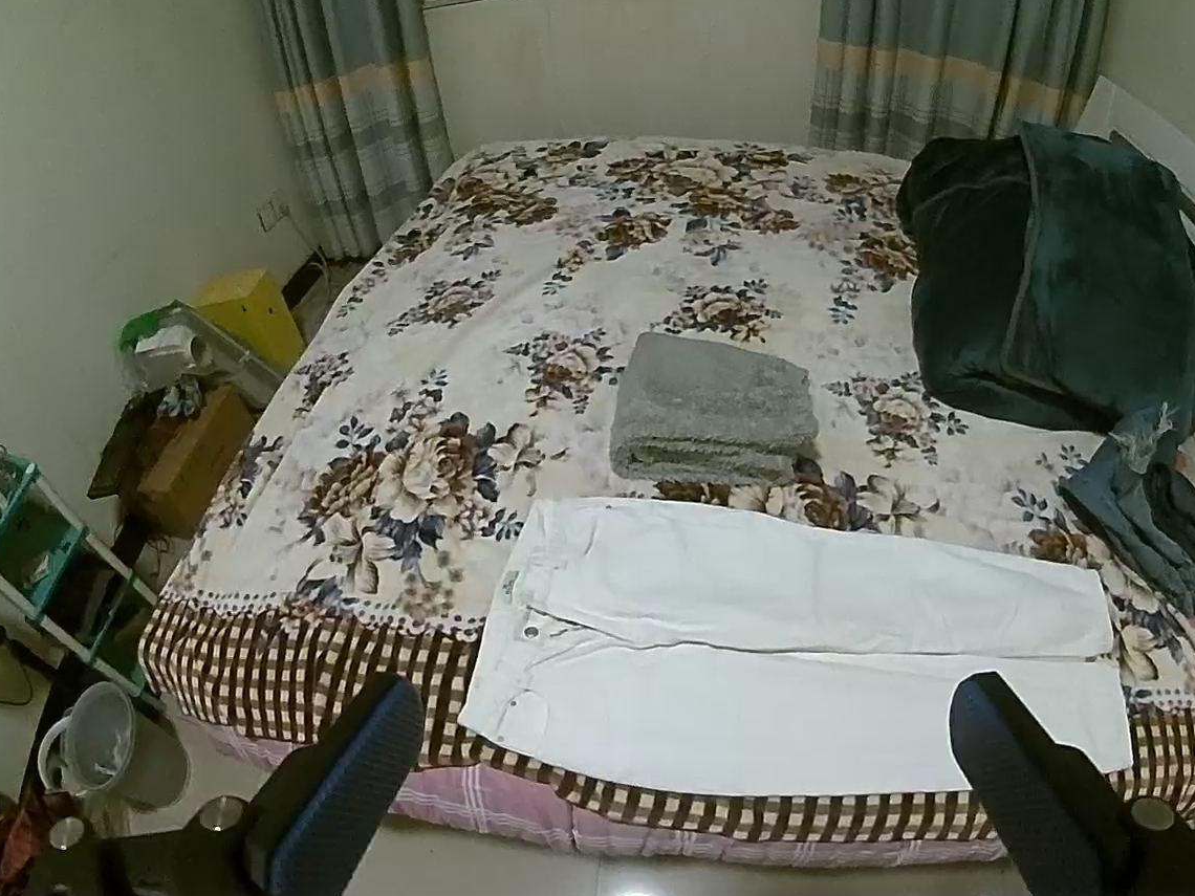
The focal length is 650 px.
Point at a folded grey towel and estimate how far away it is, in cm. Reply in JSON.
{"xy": [714, 419], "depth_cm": 90.1}
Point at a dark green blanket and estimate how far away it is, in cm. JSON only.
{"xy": [1064, 299], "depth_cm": 93.1}
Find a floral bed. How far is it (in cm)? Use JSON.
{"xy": [489, 362], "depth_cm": 111.3}
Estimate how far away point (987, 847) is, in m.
0.652
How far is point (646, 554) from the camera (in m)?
0.852
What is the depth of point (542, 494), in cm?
93.1
